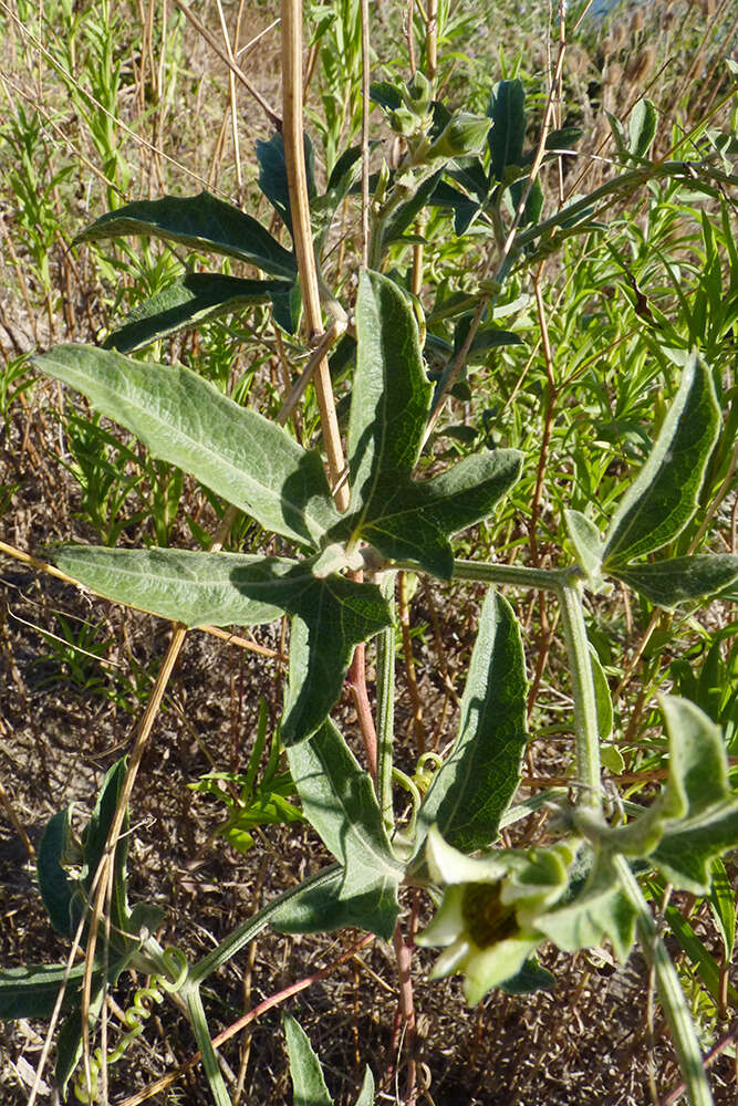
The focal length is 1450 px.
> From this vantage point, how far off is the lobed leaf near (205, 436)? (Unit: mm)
About 301 mm.
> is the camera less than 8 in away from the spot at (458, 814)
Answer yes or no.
No.
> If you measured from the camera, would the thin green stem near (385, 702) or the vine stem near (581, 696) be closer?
The vine stem.
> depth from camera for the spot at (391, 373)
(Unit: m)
About 0.314 m.
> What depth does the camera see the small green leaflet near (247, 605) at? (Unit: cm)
About 30.8 cm.
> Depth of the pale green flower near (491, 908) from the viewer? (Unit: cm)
About 25.9 cm.
